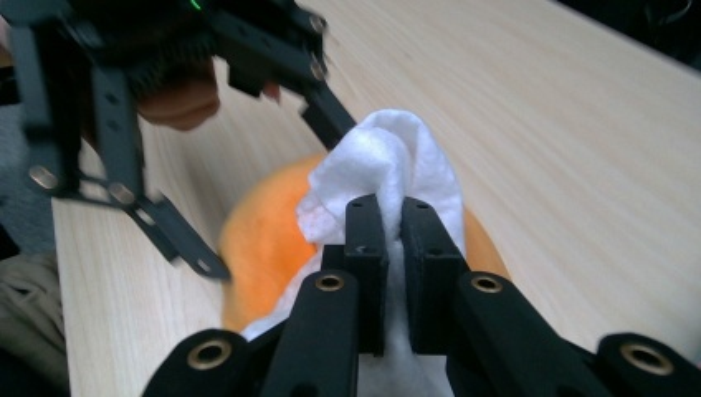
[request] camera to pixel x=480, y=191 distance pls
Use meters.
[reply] 0.272 m.
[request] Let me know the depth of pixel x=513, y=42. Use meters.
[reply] 0.410 m.
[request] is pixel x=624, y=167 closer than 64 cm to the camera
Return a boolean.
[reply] True
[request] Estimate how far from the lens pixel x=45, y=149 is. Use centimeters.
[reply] 11.7 cm.
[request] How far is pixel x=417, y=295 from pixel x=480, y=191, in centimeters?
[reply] 21.6 cm.
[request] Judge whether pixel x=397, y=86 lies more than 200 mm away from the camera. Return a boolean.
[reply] True
